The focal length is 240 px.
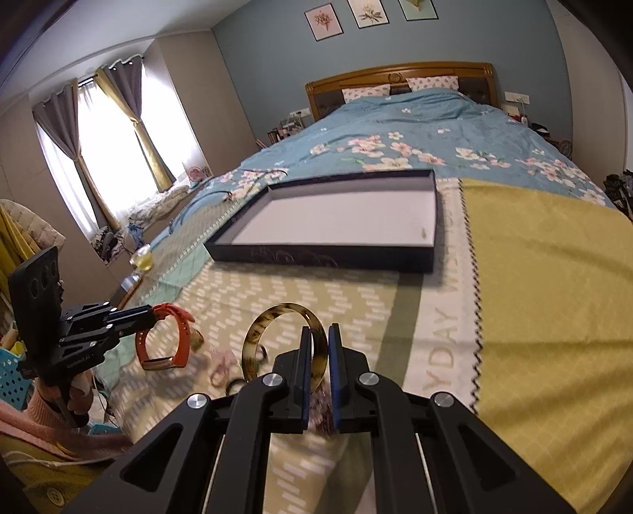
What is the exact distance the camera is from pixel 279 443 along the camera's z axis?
5.23 inches

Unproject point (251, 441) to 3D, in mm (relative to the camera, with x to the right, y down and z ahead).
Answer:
(-18, 45, 53)

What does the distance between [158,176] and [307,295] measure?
271.3 centimetres

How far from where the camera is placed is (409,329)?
175 millimetres

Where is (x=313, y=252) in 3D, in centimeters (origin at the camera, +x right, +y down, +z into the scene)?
(-0.5, -2.2, 25.0)

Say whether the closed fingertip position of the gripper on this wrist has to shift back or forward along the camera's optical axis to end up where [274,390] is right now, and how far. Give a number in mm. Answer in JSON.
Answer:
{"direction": "back", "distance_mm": 55}

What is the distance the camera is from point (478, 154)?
0.632 meters

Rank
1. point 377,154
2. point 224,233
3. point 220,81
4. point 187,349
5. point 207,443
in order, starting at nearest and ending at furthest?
1. point 207,443
2. point 187,349
3. point 224,233
4. point 377,154
5. point 220,81

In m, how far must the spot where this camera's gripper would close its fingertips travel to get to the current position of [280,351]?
0.079

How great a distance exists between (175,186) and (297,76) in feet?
5.760

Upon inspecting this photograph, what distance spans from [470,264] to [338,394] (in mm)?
194

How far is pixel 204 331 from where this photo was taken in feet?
0.783

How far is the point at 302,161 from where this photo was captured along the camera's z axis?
0.966 metres

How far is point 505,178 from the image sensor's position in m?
0.445

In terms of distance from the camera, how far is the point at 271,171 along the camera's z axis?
3.421 feet

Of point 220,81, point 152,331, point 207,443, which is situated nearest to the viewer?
point 207,443

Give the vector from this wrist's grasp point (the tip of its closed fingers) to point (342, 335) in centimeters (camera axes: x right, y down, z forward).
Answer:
(1.8, 1.3, 6.2)

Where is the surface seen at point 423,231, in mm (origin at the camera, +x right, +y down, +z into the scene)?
(120, -49, 255)

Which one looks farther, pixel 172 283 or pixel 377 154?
pixel 377 154

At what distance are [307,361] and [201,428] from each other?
1.88 inches

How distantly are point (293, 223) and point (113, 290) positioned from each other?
209.2cm

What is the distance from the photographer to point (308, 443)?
0.130 meters

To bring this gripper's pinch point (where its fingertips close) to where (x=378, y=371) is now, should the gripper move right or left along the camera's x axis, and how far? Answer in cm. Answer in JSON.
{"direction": "right", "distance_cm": 4.1}

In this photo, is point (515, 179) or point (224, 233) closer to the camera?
point (224, 233)

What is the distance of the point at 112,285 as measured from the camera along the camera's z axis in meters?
1.531

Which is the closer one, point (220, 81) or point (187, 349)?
point (187, 349)

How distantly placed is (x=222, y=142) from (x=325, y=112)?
47.78 inches
